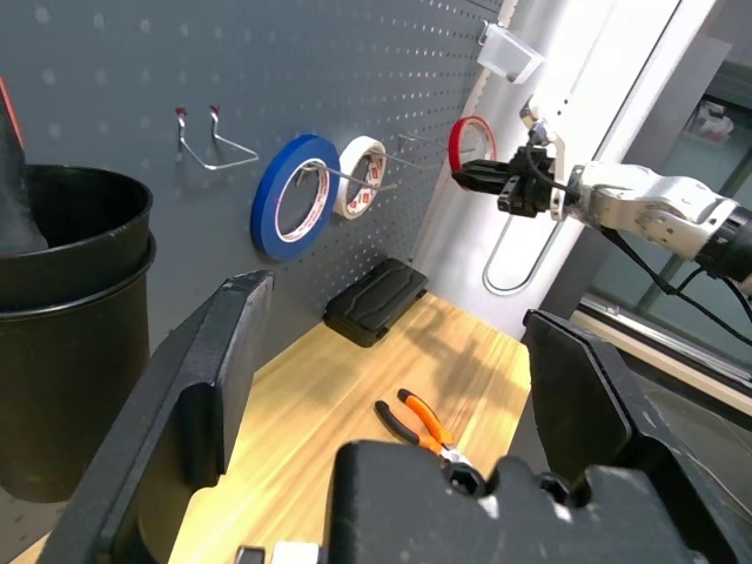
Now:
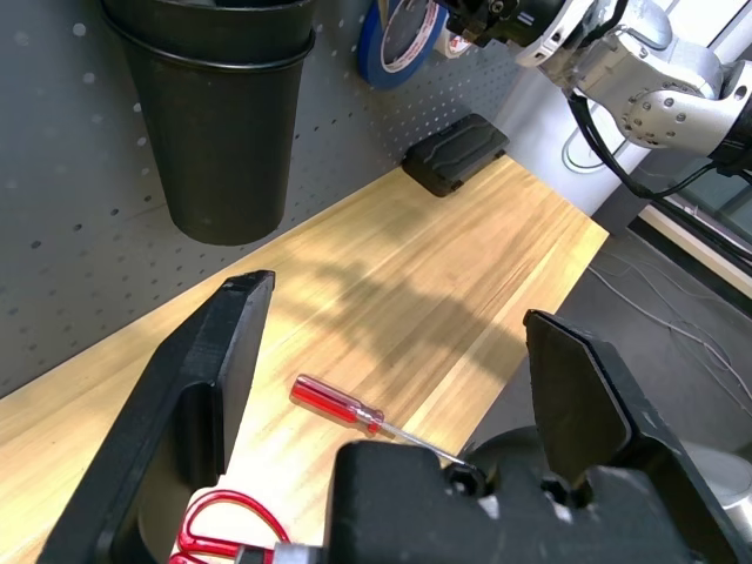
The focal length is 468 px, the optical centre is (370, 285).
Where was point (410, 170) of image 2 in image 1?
[333, 324]
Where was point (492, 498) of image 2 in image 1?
on the gripper
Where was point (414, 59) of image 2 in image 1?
[313, 225]
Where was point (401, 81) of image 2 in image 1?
[304, 246]
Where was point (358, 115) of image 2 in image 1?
hidden
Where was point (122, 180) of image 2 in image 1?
out of view
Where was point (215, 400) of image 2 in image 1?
on the gripper
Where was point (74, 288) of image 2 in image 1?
out of view
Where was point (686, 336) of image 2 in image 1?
hidden
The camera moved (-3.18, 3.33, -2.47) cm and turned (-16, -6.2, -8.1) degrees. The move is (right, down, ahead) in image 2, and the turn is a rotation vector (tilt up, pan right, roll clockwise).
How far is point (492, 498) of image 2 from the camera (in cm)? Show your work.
In image 1: it moves with the camera, so can't triangulate
Estimated depth ~ 6.0 cm
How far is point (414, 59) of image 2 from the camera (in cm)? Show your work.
In image 1: (313, 225)
Lens distortion: small
With the camera's turn undone = (313, 225) rotated by (16, 6.2, 8.1) degrees = (381, 80)
Shift in x = 381 - 414 = -33 px
Pixels from centre = 381 - 370 = 11 px
Depth = (focal length * move right - pixels from centre * move ahead) / shift = (468 * (-3.18) - 11 * (-2.47)) / (-33) = (-1488.24 - (-27.17)) / (-33) = -1461.07 / (-33) = 44.3 cm
